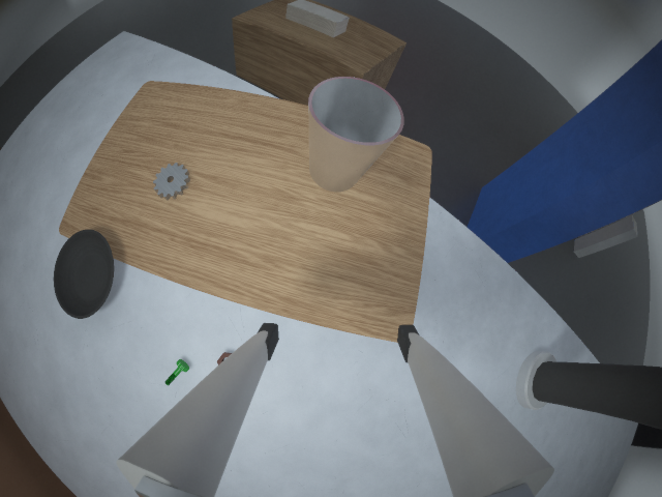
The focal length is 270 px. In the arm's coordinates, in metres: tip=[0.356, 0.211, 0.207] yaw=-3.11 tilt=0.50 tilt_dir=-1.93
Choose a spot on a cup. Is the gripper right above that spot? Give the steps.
Cup: pixel (353, 120)
Spot straight below the gripper: (311, 329)
Error right in the image ≈ 0.031 m
Error up in the image ≈ 0.220 m
Image right, in the arm's axes = (cos(yaw), sin(yaw)) = (cos(-3.11), sin(-3.11)) = (-1.000, -0.032)
Image up, in the arm's axes = (-sin(yaw), cos(yaw)) = (0.032, -1.000)
Move = error right × image right + error up × image up = 0.031 × (-1.000, -0.032) + 0.220 × (0.032, -1.000) = (-0.024, -0.221) m
Target = tip + move = (0.356, 0.211) + (-0.024, -0.221) = (0.332, -0.010) m
Distance to move = √((-0.024)² + (-0.221)²) = 0.222 m
Lined up (within 0.02 m)? 0.222 ≥ 0.02, so no
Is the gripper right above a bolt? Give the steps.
Bolt: pixel (177, 371)
Spot straight below the gripper: (311, 329)
Error right in the image ≈ -0.137 m
Error up in the image ≈ -0.054 m
Image right, in the arm's axes = (cos(yaw), sin(yaw)) = (cos(-3.11), sin(-3.11)) = (-1.000, -0.032)
Image up, in the arm's axes = (-sin(yaw), cos(yaw)) = (0.032, -1.000)
Move = error right × image right + error up × image up = -0.137 × (-1.000, -0.032) + (-0.054) × (0.032, -1.000) = (0.135, 0.058) m
Target = tip + move = (0.356, 0.211) + (0.135, 0.058) = (0.491, 0.269) m
Distance to move = √(0.135² + 0.058²) = 0.147 m
Lined up (within 0.02 m)? 0.147 ≥ 0.02, so no
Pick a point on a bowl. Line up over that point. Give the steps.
Bowl: pixel (84, 273)
Spot straight below the gripper: (311, 329)
Error right in the image ≈ -0.279 m
Error up in the image ≈ 0.034 m
Image right, in the arm's axes = (cos(yaw), sin(yaw)) = (cos(-3.11), sin(-3.11)) = (-1.000, -0.032)
Image up, in the arm's axes = (-sin(yaw), cos(yaw)) = (0.032, -1.000)
Move = error right × image right + error up × image up = -0.279 × (-1.000, -0.032) + 0.034 × (0.032, -1.000) = (0.280, -0.025) m
Target = tip + move = (0.356, 0.211) + (0.280, -0.025) = (0.636, 0.186) m
Distance to move = √(0.280² + (-0.025)²) = 0.281 m
Lined up to begin with (within 0.02 m)? 0.281 ≥ 0.02, so no
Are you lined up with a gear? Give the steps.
Gear: pixel (175, 184)
Spot straight below the gripper: (311, 329)
Error right in the image ≈ -0.167 m
Error up in the image ≈ 0.148 m
Image right, in the arm's axes = (cos(yaw), sin(yaw)) = (cos(-3.11), sin(-3.11)) = (-1.000, -0.032)
Image up, in the arm's axes = (-sin(yaw), cos(yaw)) = (0.032, -1.000)
Move = error right × image right + error up × image up = -0.167 × (-1.000, -0.032) + 0.148 × (0.032, -1.000) = (0.172, -0.143) m
Target = tip + move = (0.356, 0.211) + (0.172, -0.143) = (0.528, 0.068) m
Distance to move = √(0.172² + (-0.143)²) = 0.224 m
Lined up (within 0.02 m)? 0.224 ≥ 0.02, so no
